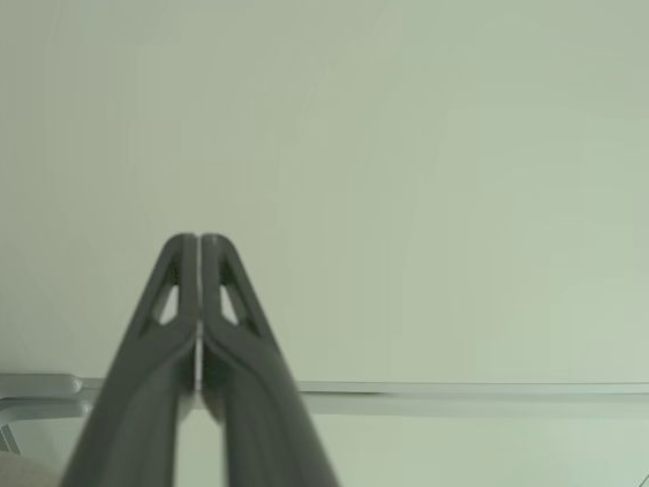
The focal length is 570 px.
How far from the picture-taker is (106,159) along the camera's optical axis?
60.4cm

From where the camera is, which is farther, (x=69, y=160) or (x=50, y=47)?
(x=69, y=160)

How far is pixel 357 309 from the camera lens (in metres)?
0.792

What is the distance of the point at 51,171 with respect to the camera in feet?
1.977

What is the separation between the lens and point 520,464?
40.04 inches

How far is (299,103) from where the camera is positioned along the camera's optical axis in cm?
59.4

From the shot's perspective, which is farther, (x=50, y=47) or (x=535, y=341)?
(x=535, y=341)

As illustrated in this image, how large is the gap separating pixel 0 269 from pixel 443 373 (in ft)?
2.127

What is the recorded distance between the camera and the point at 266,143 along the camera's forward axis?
619 mm

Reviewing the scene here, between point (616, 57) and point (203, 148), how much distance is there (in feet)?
1.345

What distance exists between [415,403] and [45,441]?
0.611 meters

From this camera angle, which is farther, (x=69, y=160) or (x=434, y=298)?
(x=434, y=298)

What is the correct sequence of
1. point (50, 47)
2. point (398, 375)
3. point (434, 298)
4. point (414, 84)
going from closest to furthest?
point (50, 47), point (414, 84), point (434, 298), point (398, 375)

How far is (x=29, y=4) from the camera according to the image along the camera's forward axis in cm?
48.7

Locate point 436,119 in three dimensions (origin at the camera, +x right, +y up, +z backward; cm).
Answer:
(11.3, 13.0, -62.4)

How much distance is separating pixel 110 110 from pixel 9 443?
0.657 m

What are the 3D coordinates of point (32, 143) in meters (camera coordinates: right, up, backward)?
(-0.324, 0.113, -0.577)

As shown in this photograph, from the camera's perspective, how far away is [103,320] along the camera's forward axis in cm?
75.6

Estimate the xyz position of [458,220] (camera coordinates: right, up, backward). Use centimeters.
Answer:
(15.1, 2.7, -71.0)

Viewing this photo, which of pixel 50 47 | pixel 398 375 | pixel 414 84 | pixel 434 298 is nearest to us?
pixel 50 47

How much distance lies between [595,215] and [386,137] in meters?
0.262

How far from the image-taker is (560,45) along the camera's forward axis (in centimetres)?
58.7

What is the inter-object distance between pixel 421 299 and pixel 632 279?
0.814ft
